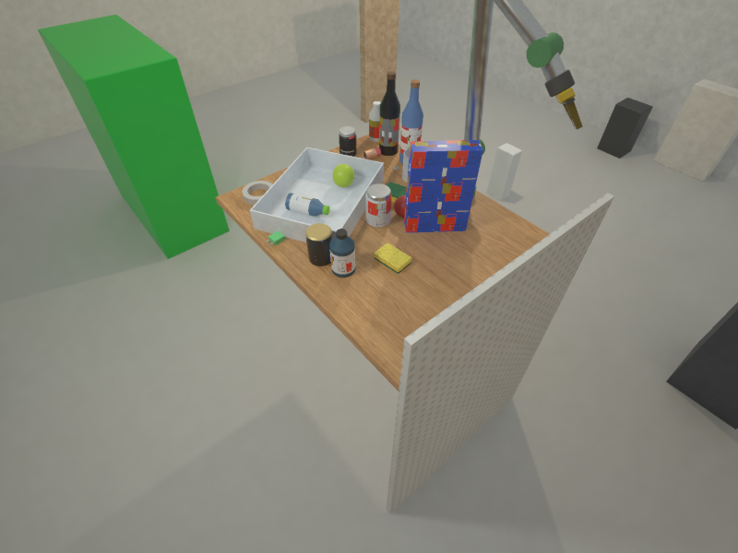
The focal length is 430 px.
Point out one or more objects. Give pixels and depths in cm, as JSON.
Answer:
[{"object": "bottle", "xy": [342, 254], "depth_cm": 117.3}, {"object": "jar", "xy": [348, 141], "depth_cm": 162.2}, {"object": "sponge", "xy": [392, 258], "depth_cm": 126.0}]

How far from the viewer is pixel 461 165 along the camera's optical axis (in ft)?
3.948

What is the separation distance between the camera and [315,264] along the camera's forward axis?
1264mm

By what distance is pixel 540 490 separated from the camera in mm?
1716

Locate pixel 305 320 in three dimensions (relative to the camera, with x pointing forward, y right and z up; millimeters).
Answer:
(2297, -336, -233)

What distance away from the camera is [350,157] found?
154.7 centimetres

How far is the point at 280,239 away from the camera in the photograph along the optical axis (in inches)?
52.37

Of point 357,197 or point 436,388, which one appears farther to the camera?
point 357,197

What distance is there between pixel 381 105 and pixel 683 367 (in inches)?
69.05

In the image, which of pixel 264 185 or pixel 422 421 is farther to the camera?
pixel 264 185

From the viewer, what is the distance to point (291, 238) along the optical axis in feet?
4.440

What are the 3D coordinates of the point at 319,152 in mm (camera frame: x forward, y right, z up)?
(1581, -181, 455)

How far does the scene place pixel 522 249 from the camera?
132.4 centimetres

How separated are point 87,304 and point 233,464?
1.305 m

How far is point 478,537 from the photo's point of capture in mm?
1603

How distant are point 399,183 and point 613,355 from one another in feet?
4.755

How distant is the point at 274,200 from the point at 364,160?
351mm

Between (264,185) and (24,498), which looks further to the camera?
(24,498)
